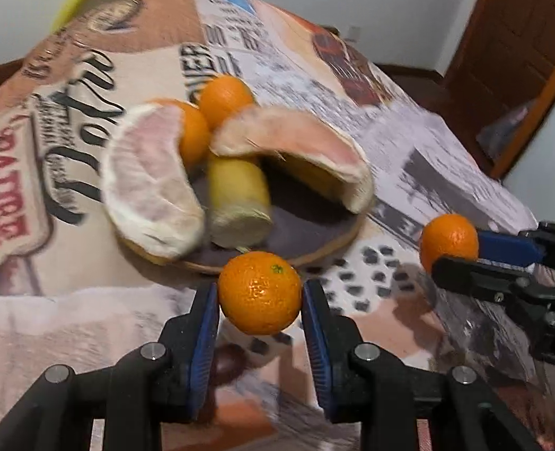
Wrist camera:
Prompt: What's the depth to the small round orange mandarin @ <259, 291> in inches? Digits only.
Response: 4.4

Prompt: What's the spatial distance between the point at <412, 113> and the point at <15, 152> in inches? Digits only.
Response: 17.8

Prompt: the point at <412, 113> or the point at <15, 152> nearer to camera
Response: point at <15, 152>

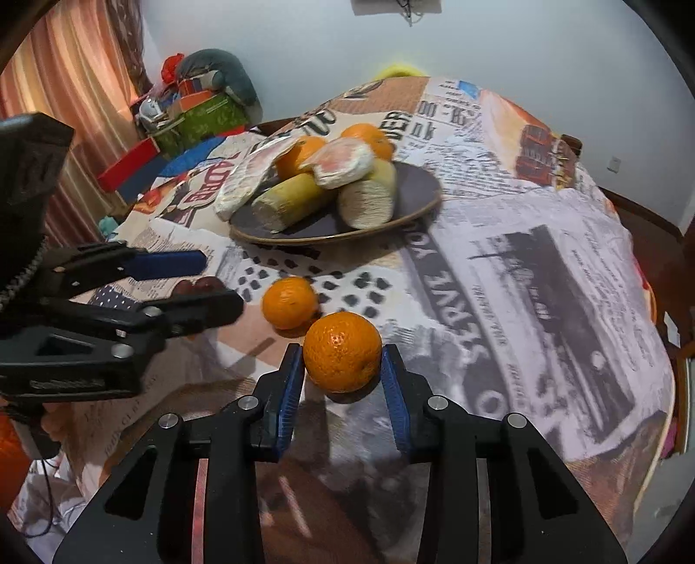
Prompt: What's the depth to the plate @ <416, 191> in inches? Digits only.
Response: 8.2

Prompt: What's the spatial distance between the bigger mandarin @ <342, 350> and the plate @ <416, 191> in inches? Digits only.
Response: 6.4

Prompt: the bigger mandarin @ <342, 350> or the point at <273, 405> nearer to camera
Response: point at <273, 405>

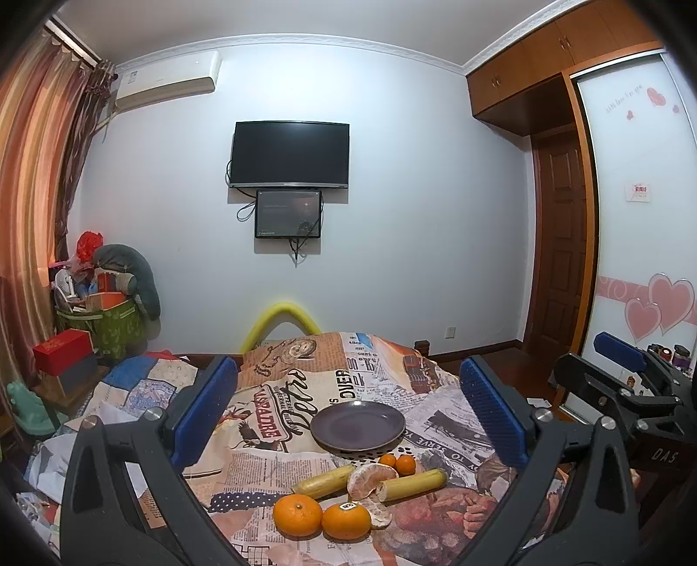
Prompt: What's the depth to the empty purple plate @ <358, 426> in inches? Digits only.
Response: 20.1

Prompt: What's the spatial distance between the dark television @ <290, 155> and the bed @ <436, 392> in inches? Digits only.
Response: 57.3

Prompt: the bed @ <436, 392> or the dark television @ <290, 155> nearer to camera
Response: bed

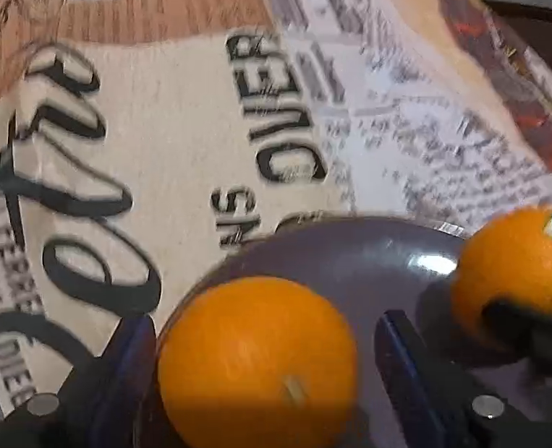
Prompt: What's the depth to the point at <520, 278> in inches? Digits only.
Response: 5.1

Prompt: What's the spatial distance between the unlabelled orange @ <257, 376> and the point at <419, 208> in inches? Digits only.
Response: 6.4

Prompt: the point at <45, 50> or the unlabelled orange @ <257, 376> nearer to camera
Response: unlabelled orange @ <257, 376>

